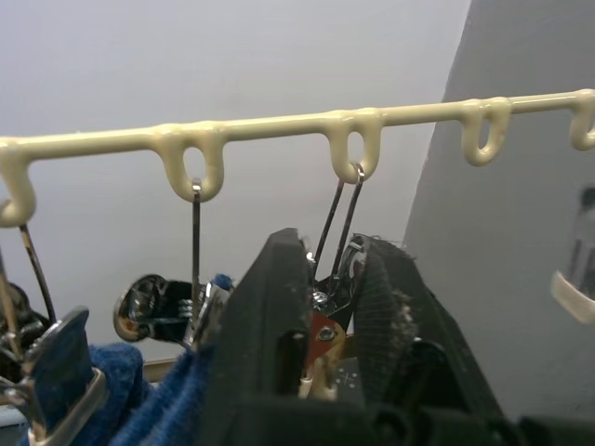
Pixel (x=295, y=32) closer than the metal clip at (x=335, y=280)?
no
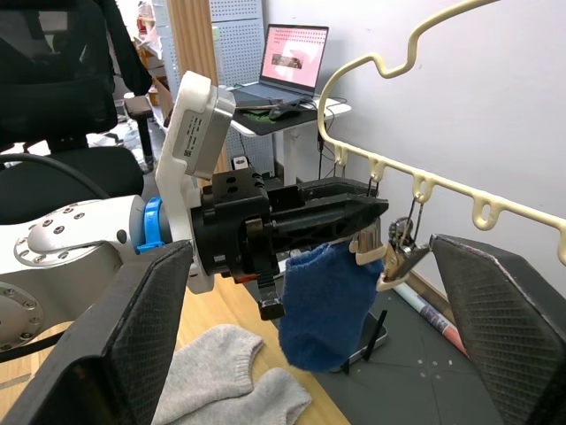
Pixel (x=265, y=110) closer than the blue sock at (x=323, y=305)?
no
